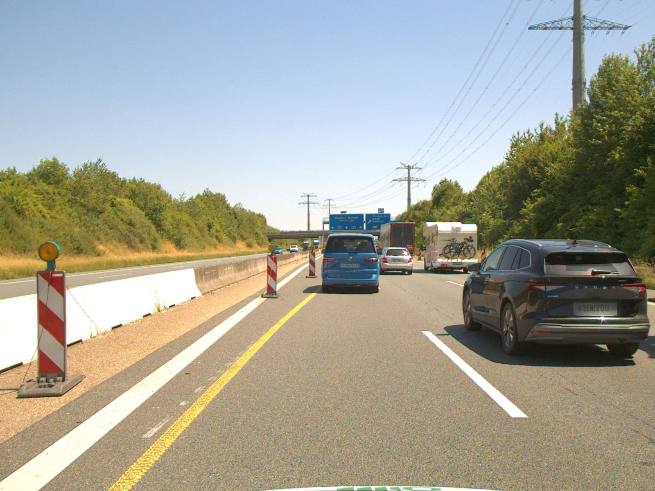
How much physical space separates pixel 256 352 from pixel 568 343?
4228 mm

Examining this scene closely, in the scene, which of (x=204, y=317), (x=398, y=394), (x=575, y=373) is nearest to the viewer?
(x=398, y=394)

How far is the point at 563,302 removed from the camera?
27.5ft

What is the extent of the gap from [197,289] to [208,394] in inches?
519

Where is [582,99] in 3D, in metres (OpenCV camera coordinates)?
(21.53, -11.74, 54.91)

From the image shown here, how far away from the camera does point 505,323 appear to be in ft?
31.7

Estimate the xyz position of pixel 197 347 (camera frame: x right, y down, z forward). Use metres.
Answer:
(-1.92, 1.43, 9.82)

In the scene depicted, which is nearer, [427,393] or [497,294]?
[427,393]

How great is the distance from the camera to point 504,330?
32.4 ft

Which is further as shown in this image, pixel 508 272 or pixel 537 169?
pixel 537 169

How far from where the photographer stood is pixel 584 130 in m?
49.8

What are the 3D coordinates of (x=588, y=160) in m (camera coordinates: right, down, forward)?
(19.14, -5.97, 47.69)

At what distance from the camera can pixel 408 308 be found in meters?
16.0

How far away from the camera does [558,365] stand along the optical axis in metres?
8.42

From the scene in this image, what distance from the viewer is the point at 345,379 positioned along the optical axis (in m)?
7.52

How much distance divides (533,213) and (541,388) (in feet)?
153

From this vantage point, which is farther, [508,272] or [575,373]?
[508,272]

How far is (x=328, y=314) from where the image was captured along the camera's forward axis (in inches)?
567

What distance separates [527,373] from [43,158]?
74494 mm

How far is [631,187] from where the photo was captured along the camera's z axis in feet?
116

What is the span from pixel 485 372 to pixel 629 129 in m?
36.9

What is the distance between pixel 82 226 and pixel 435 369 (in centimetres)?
7468

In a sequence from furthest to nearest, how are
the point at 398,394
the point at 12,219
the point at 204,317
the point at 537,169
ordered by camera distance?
1. the point at 537,169
2. the point at 12,219
3. the point at 204,317
4. the point at 398,394
